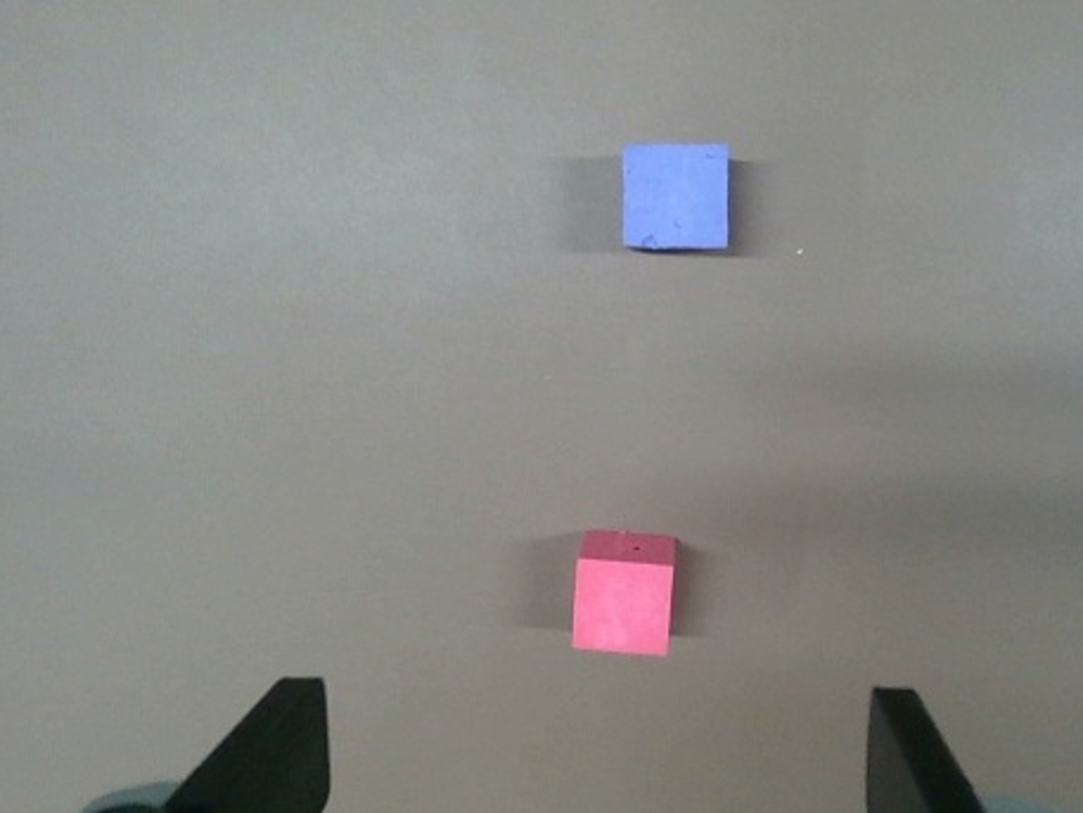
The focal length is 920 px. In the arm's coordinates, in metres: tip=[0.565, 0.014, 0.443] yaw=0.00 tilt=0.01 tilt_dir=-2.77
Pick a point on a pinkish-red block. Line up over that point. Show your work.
Pinkish-red block: at (626, 570)
Spot straight below the gripper: (651, 422)
Offset right in the picture ~ -0.015 m
Offset up in the picture ~ -0.084 m
Picture right, in the arm's axes = (cos(yaw), sin(yaw)) = (cos(0.00), sin(0.00)) = (1.000, 0.000)
Picture up, in the arm's axes = (-sin(yaw), cos(yaw)) = (0.000, 1.000)
Move = offset right * picture right + offset up * picture up = -0.015 * (1.000, 0.000) + (-0.084) * (0.000, 1.000) = (-0.015, -0.084) m
Target = tip + move = (0.565, 0.014) + (-0.015, -0.084) = (0.550, -0.070) m
Length of the move = sqrt((-0.015)**2 + (-0.084)**2) = 0.085 m
Lined up to begin with (within 0.02 m)? 0.085 >= 0.02, so no
